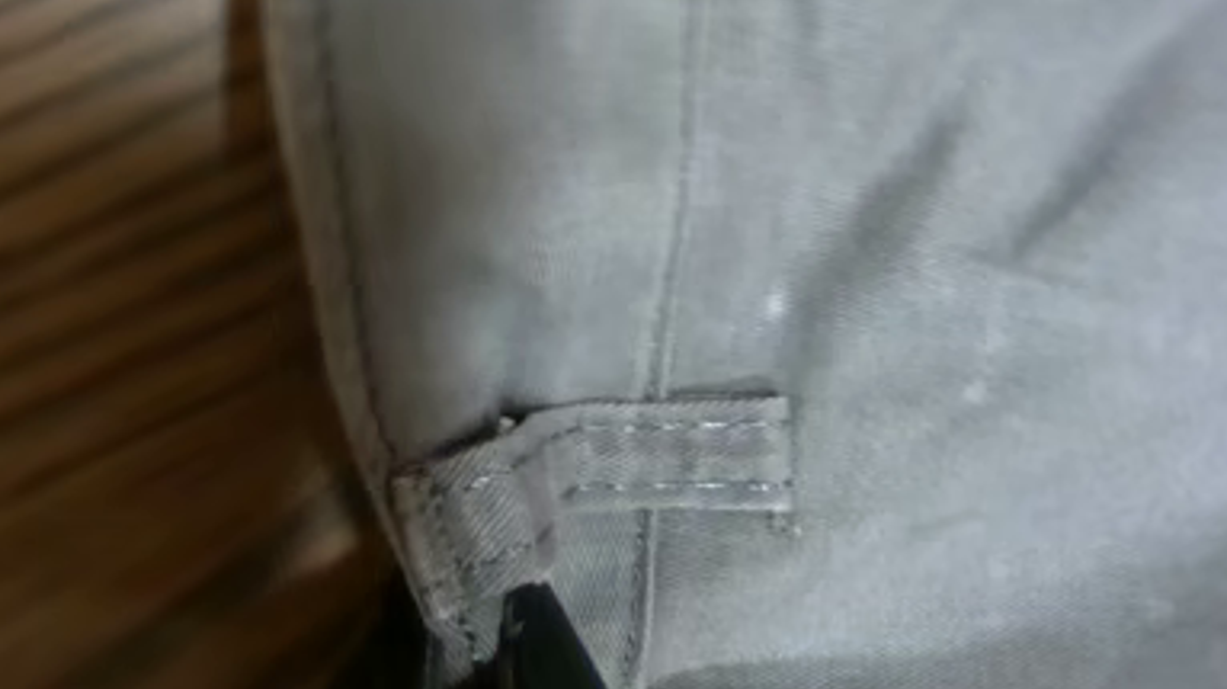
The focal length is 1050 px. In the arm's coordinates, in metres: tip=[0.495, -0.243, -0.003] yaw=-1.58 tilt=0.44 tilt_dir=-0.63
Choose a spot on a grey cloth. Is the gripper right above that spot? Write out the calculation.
Grey cloth: pixel (892, 11)
Where the gripper would land: (454, 595)
Error right in the picture ≈ 0.045 m
Error up in the picture ≈ 0.056 m
Picture right, in the arm's axes = (cos(yaw), sin(yaw)) = (cos(-1.58), sin(-1.58)) = (-0.009, -1.000)
Picture up, in the arm's axes = (-sin(yaw), cos(yaw)) = (1.000, -0.009)
Move = error right × picture right + error up × picture up = 0.045 × (-0.009, -1.000) + 0.056 × (1.000, -0.009) = (0.056, -0.046) m
Goal = tip + move = (0.495, -0.243) + (0.056, -0.046) = (0.551, -0.289) m
Length of the move = √(0.056² + (-0.046)²) = 0.072 m
Lined up (within 0.02 m)? 0.072 ≥ 0.02, so no
